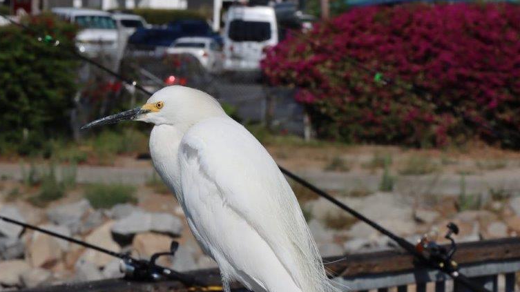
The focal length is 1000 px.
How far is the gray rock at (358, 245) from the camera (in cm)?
1138.3
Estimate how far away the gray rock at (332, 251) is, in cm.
1100.8
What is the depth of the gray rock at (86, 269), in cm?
1081.2
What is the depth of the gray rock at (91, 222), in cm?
1188.3
